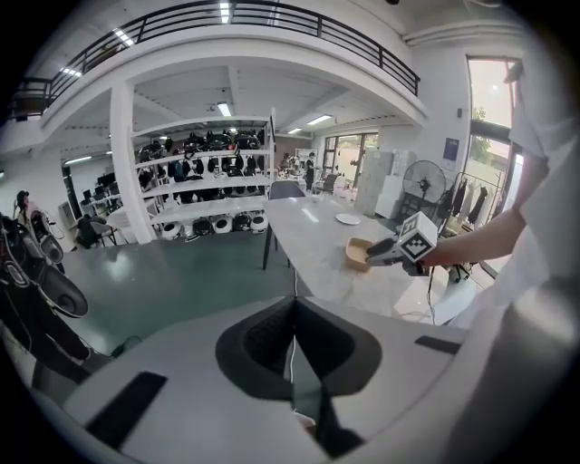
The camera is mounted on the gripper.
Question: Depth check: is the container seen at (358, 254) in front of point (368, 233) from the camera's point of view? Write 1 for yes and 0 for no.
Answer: 1

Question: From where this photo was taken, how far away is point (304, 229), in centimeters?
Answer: Approx. 70.7 centimeters.

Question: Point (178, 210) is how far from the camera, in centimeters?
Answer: Approx. 185.9 centimeters.

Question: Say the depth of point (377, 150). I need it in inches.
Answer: Approx. 110.5 inches.

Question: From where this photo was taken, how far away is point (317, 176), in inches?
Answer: Approx. 216.8 inches.

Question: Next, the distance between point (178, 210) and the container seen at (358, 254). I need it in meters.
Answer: Approx. 2.523 meters.

